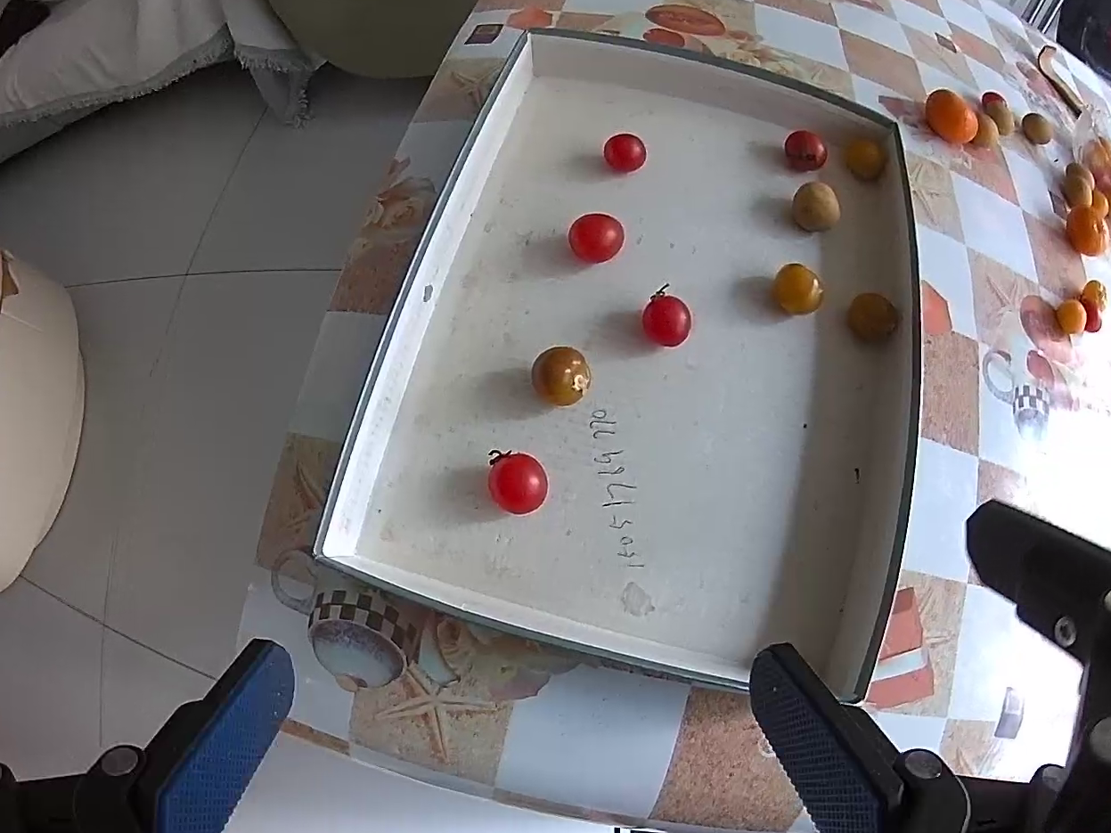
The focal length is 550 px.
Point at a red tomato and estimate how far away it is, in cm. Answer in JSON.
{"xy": [515, 475], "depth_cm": 19.7}
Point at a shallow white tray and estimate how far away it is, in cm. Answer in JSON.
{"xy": [753, 451], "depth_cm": 20.6}
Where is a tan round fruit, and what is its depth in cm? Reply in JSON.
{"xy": [817, 205], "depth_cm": 19.9}
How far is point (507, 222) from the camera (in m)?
0.235
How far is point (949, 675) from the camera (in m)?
0.183
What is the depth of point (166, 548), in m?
0.852
